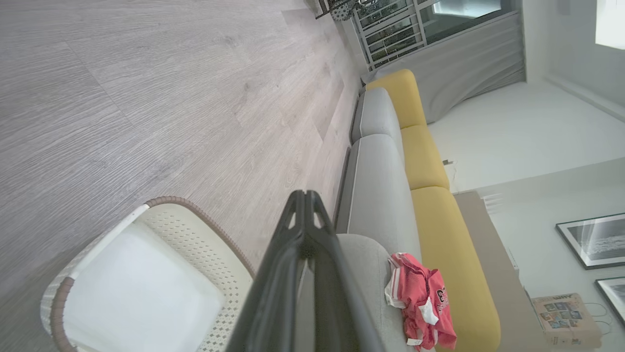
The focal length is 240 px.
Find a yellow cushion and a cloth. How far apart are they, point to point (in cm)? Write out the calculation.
Yellow cushion: at (398, 82), depth ≈ 284.4 cm
Cloth: at (415, 292), depth ≈ 57.2 cm
Difference across the image ≈ 155.1 cm
Depth difference = 284.4 - 57.2 = 227.2 cm
Total distance = √(difference across the image² + depth difference²) = √(155.1² + 227.2²) = 275.1 cm
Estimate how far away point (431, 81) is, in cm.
338.4
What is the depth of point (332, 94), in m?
1.94
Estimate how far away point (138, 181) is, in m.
0.48
